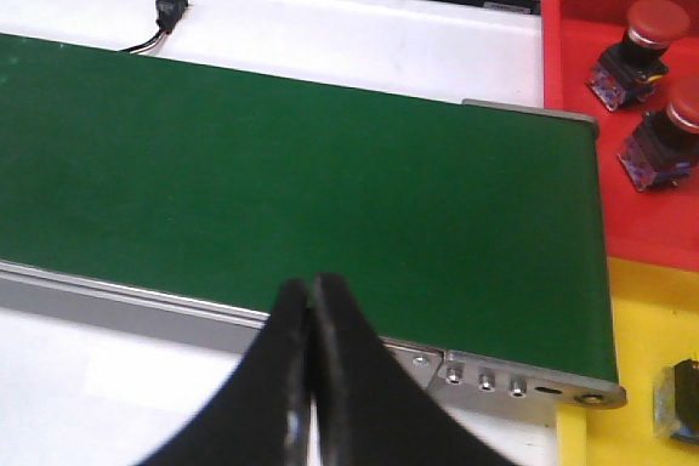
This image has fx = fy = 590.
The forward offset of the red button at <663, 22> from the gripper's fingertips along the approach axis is 0.29 metres.
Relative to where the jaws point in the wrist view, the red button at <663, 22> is 0.02 metres up.
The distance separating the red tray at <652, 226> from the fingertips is 0.34 metres.
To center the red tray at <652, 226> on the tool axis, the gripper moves 0.22 metres right and 0.10 metres down.
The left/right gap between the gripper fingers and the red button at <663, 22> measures 0.23 metres right.
